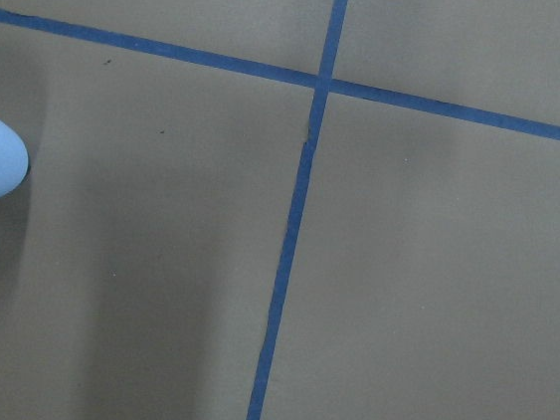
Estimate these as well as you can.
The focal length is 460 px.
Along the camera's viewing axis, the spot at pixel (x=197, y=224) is 348mm out.
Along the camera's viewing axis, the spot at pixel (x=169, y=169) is 347mm out.
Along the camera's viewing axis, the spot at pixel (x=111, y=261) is 349mm out.
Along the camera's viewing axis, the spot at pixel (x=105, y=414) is 353mm out.
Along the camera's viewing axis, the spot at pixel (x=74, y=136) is 346mm out.
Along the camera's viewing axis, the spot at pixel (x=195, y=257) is 349mm out.
